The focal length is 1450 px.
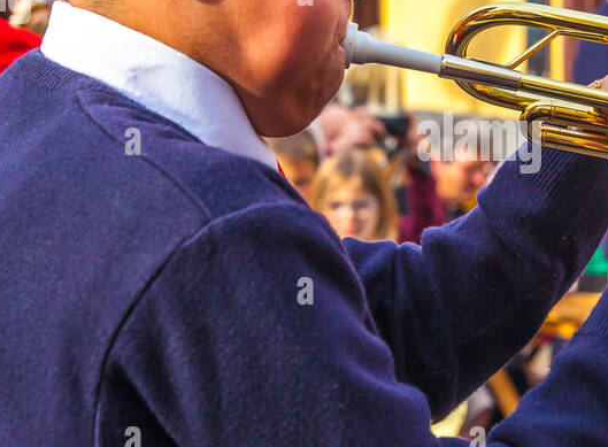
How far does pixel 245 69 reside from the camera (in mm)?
1265

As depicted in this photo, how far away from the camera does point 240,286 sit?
1096 millimetres

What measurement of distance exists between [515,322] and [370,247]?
0.19 m

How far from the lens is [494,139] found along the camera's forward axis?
13.6 ft

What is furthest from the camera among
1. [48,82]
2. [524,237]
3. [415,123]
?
[415,123]

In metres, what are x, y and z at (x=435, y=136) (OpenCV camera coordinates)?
(0.51, -0.34, 5.63)

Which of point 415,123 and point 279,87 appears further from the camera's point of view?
point 415,123

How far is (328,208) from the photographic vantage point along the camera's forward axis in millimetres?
4618

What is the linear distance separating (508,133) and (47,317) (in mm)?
3767

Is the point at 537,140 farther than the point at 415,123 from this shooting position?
No

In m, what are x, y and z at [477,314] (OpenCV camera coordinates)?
(0.19, 0.10, 1.63)

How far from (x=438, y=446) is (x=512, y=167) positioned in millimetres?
606

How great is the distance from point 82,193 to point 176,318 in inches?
5.7

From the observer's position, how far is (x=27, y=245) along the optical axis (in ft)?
3.85

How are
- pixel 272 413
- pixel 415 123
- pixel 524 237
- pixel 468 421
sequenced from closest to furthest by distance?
1. pixel 272 413
2. pixel 524 237
3. pixel 468 421
4. pixel 415 123

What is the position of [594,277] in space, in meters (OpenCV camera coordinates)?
(1.08, 0.20, 5.34)

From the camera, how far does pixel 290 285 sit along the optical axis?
1108 mm

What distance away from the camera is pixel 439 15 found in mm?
11108

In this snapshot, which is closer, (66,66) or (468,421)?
(66,66)

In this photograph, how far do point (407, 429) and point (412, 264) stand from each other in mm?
547

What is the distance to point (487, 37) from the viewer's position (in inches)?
342

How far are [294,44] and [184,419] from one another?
13.6 inches

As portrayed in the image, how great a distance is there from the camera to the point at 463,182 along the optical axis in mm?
5784
